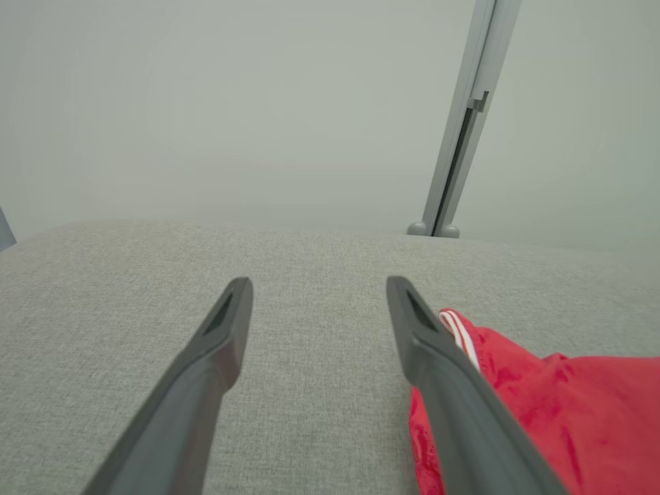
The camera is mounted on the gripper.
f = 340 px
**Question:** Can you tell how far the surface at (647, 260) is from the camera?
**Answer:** Depth: 40.7 cm.

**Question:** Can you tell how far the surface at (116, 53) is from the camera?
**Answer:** Depth: 58.5 cm.

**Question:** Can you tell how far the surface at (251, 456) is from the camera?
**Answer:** Depth: 16.1 cm.

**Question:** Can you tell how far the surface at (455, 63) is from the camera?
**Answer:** Depth: 58.7 cm.

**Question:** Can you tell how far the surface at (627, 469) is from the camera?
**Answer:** Depth: 13.5 cm.

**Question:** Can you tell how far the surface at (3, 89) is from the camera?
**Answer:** Depth: 60.8 cm.

